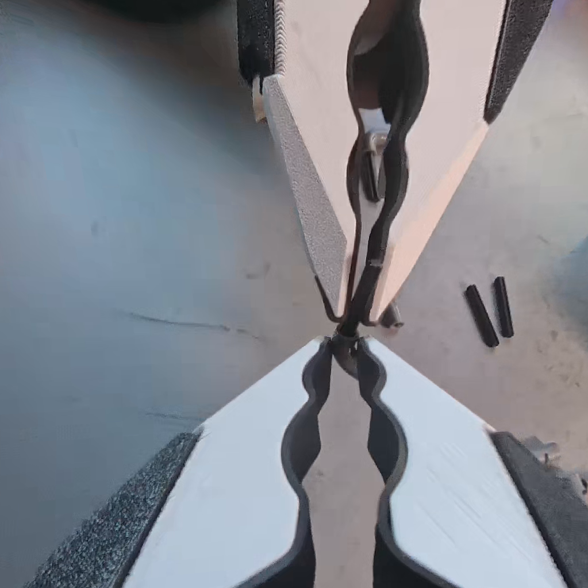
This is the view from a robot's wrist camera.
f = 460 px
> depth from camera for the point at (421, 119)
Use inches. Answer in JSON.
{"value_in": 5.3}
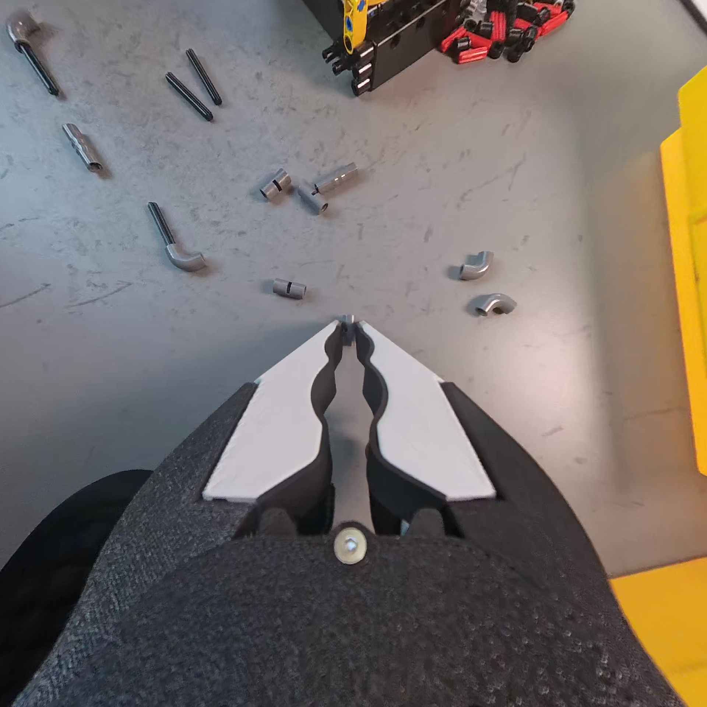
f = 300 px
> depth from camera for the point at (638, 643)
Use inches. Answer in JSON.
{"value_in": 1.8}
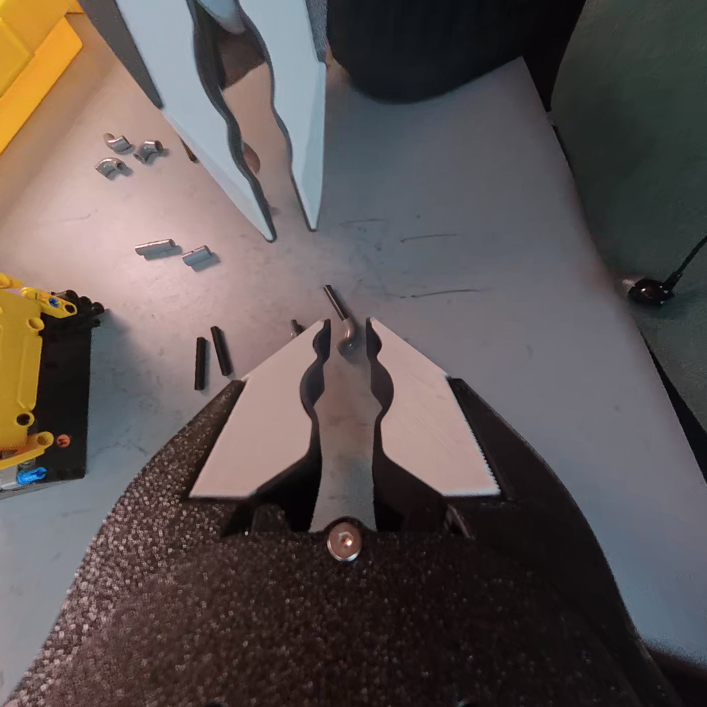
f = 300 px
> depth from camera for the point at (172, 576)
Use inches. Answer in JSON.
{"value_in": 1.9}
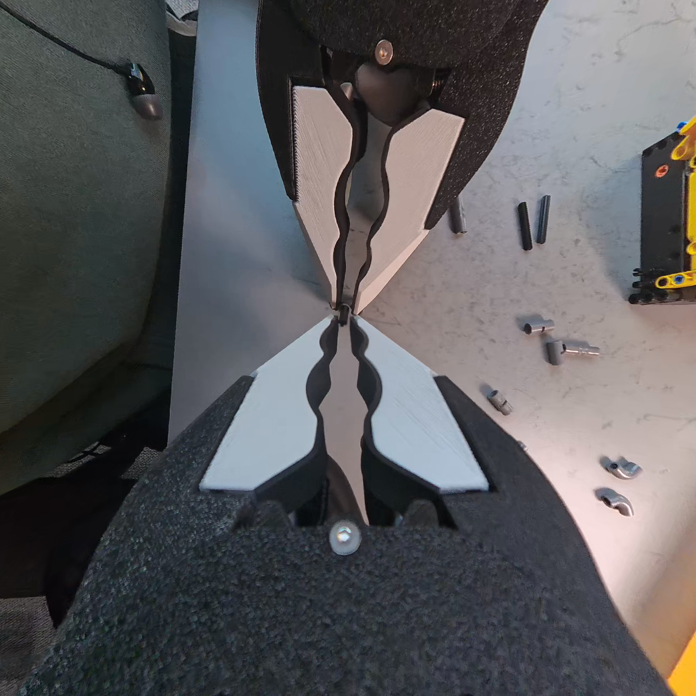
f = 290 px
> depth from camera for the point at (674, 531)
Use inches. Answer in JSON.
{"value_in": 8.2}
